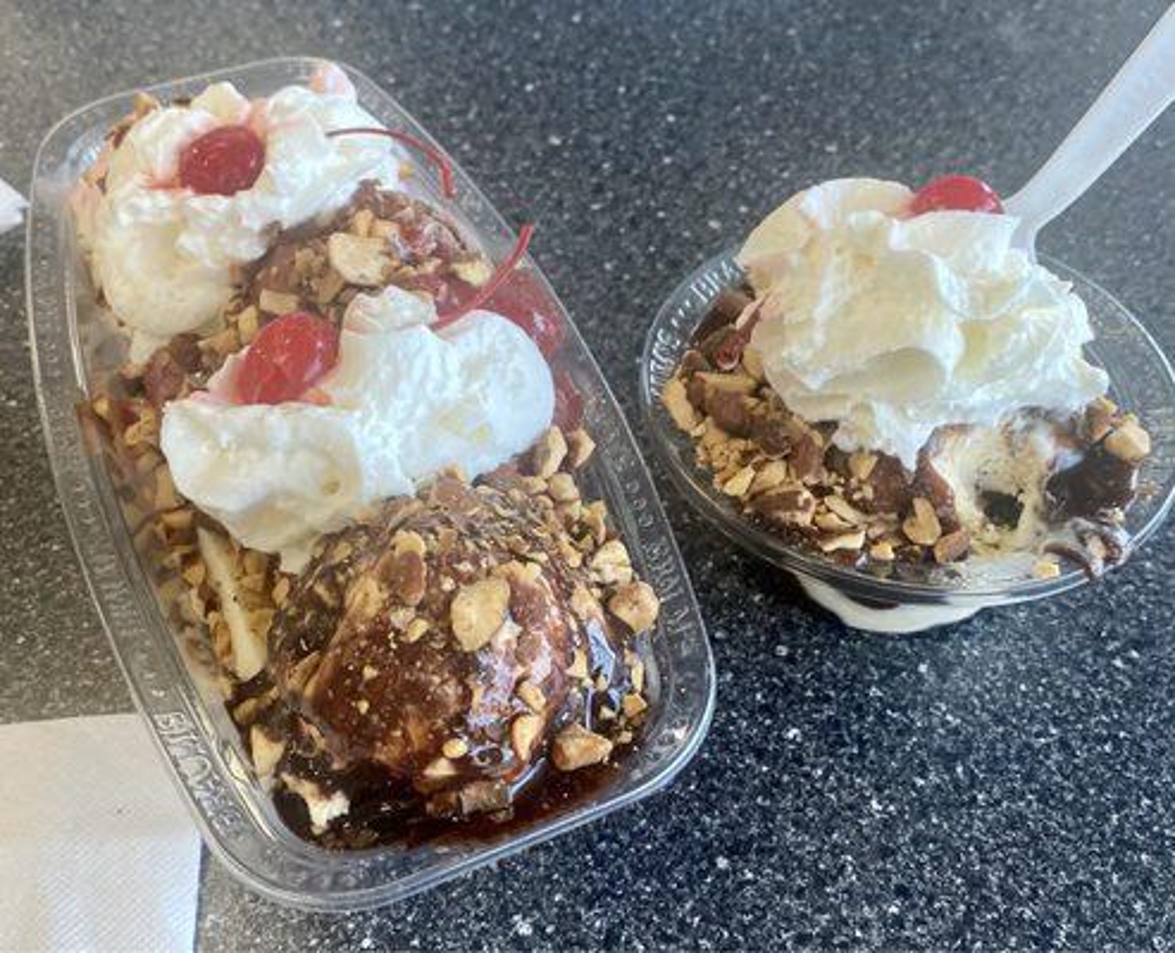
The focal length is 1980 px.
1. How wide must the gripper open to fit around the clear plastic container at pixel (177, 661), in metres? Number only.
0.122
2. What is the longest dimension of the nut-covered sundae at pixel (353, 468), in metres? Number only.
0.168
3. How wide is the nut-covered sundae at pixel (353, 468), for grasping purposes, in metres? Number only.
0.097
